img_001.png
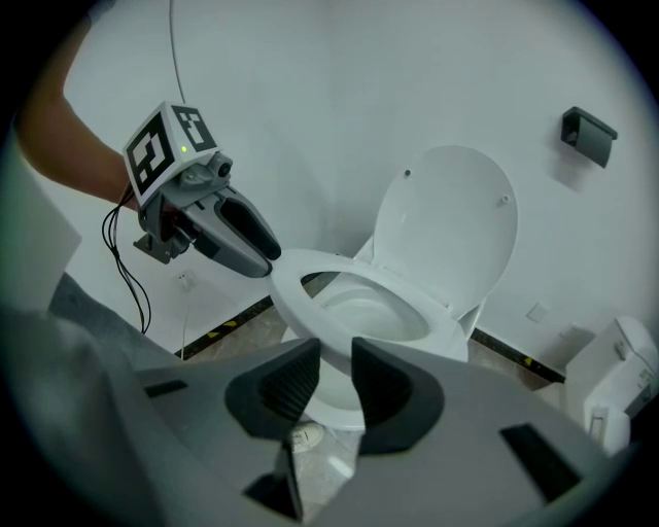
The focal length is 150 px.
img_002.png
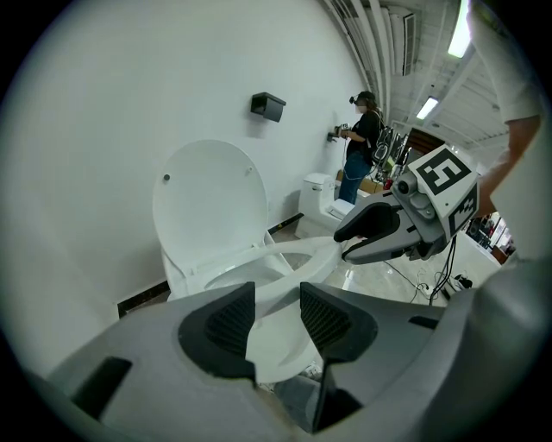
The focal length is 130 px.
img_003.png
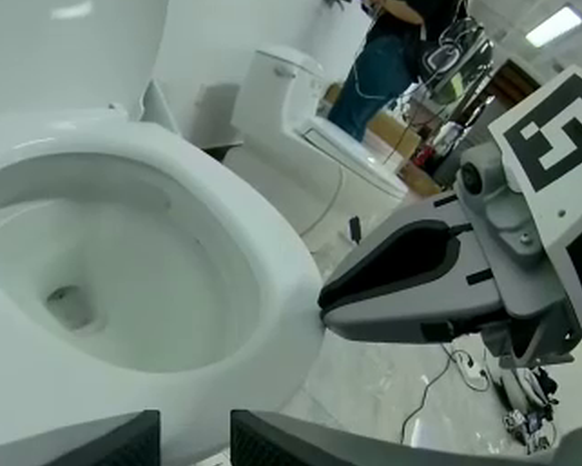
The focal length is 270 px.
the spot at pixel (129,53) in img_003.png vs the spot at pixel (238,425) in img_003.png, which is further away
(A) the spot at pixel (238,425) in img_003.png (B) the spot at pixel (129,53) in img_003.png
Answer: B
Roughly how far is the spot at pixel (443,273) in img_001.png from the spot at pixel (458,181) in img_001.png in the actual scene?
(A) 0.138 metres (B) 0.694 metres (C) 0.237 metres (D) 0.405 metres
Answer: C
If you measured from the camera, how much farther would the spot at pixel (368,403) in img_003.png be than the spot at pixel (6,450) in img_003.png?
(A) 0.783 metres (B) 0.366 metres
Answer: A
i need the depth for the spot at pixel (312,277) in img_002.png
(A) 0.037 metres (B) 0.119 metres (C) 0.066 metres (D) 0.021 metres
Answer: B
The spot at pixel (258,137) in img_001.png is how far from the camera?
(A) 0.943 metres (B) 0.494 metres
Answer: B
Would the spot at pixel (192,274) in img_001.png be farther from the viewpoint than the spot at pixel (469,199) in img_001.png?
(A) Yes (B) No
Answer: A
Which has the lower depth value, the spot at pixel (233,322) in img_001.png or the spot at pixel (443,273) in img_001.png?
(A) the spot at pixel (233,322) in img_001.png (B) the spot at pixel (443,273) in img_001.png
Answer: B
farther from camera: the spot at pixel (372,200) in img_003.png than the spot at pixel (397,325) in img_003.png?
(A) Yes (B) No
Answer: A
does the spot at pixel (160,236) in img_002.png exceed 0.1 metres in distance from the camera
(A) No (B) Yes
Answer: B
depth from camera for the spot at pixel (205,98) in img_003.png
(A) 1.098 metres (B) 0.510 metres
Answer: A
